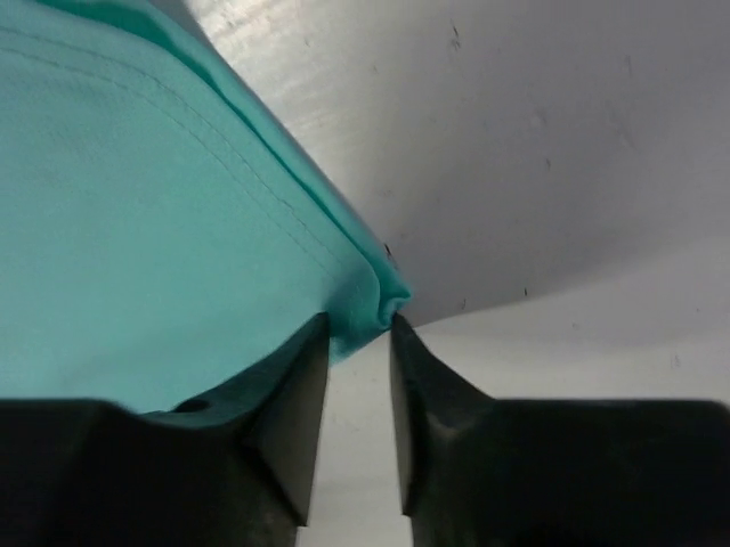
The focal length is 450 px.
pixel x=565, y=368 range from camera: 0.153 m
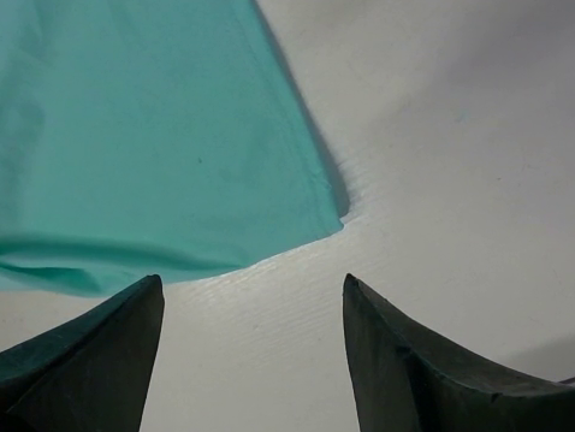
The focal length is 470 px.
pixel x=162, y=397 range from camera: 0.365 m
